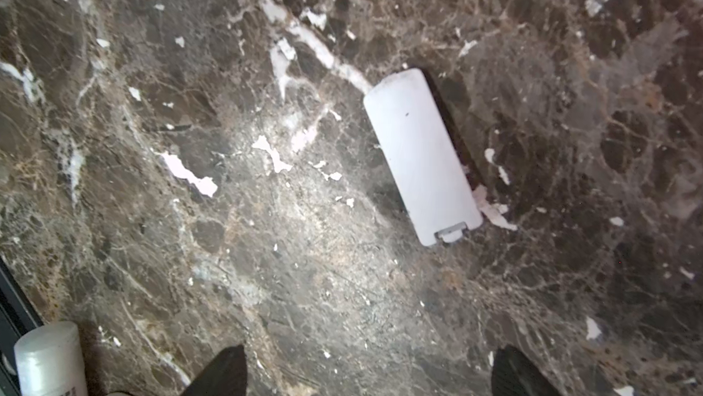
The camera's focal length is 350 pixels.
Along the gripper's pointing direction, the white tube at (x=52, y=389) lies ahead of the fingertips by five centimetres.
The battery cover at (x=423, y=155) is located seven centimetres from the end effector's fingertips.
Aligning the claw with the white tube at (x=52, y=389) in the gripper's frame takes sixteen centimetres left and nine centimetres down.
